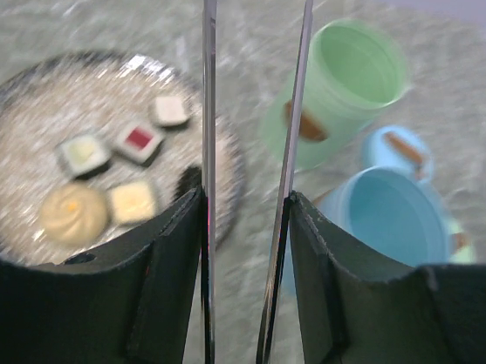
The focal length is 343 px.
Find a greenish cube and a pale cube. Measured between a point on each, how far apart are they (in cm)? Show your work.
Greenish cube: at (83, 153), depth ≈ 33.5 cm
Pale cube: at (133, 202), depth ≈ 33.1 cm
Gap in the image plane ≈ 7.0 cm
Depth gap = 33.5 - 33.1 = 0.4 cm
Distance = sqrt(gap in the image plane^2 + depth gap^2) = sqrt(7.0^2 + 0.4^2) = 7.0 cm
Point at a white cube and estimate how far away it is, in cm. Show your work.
Location: (170, 109)
Opposite edges: (155, 112), (185, 109)
Apparent size = sqrt((185 - 155)^2 + (112 - 109)^2) = 30 px
Actual size ≈ 3.5 cm
Distance from the camera = focal length * actual size / apparent size = 343 * 3.5 / 30 = 40.0 cm
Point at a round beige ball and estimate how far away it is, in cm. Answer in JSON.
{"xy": [73, 212], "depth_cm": 29.8}
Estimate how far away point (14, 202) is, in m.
0.32
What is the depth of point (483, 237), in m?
0.51
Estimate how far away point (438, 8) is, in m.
0.69
